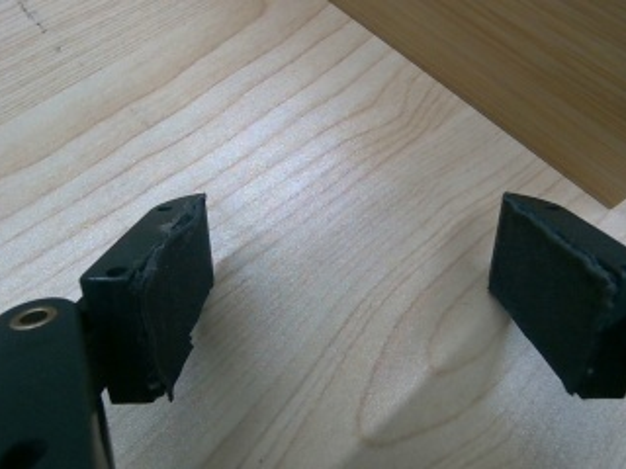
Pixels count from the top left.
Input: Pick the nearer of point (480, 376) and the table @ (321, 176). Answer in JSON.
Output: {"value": "point (480, 376)"}
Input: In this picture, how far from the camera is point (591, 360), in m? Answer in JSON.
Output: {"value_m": 0.067}
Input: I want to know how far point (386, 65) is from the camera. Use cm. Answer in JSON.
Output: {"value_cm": 13.3}
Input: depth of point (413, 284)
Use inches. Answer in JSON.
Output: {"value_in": 4.0}
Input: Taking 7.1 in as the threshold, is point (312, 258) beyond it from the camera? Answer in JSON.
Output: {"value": false}
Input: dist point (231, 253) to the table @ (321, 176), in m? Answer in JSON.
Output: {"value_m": 0.032}
